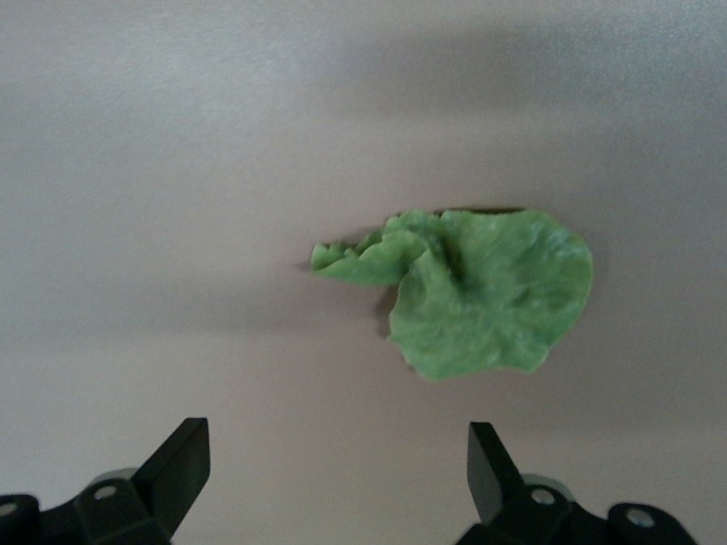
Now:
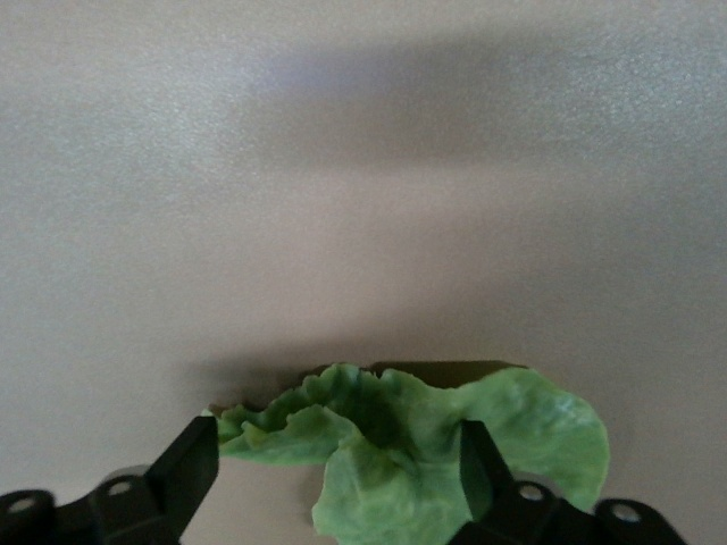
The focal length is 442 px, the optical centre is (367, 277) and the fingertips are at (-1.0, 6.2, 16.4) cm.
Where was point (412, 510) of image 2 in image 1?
[460, 309]
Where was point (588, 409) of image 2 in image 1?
[580, 242]
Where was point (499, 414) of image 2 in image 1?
[520, 245]
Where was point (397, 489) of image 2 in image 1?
[451, 292]
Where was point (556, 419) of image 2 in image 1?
[558, 249]
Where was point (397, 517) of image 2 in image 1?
[449, 312]
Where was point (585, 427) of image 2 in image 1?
[577, 255]
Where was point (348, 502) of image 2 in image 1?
[416, 302]
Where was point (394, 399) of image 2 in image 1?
[450, 230]
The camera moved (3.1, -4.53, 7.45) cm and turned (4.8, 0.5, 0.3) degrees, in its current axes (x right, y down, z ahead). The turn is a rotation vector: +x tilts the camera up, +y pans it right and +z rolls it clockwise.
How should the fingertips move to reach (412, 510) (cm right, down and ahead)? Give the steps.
Match in image 1: (460, 309)
Lens distortion: small
Without the rotation = (460, 309) rotated by (-4.8, -0.5, -0.3) degrees = (457, 346)
Shift in y = 346 - 510 = -164 px
Pixels from centre = 346 - 277 = 69 px
Depth = (focal length · move down - pixels from centre · move ahead) / shift = (442 · (-4.53) - 69 · 7.45) / (-164) = (-2002.26 - 514.05) / (-164) = -2516.31 / (-164) = 15.3 cm
Right of the camera = (x - centre x) · depth / focal length = (412 - 367) · 15.3 / 442 = 1.6 cm
Down from the camera = (y - centre y) · depth / focal length = (510 - 277) · 15.3 / 442 = 8.1 cm
From the fingertips = (right, down, depth) - fingertips = (1.6, 8.1, 15.3) - (-1.0, 6.2, 16.4) = (2.6, 1.9, -1.1) cm
Between the fingers? no
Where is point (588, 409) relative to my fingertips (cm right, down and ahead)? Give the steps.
Match in image 1: (580, 242)
Lens distortion: small
Without the rotation = (580, 242) rotated by (-4.8, -0.5, -0.3) degrees = (575, 278)
Shift in y = 278 - 409 = -131 px
Pixels from centre = 278 - 277 = 1 px
Depth = (focal length · move down - pixels from centre · move ahead) / shift = (442 · (-4.53) - 1 · 7.45) / (-131) = (-2002.26 - 7.45) / (-131) = -2009.71 / (-131) = 15.3 cm
Right of the camera ≈ 7.8 cm
Down from the camera ≈ 4.6 cm
From the fingertips = (right, down, depth) - fingertips = (7.8, 4.6, 15.3) - (-1.0, 6.2, 16.4) = (8.8, -1.6, -1.1) cm
Between the fingers? no
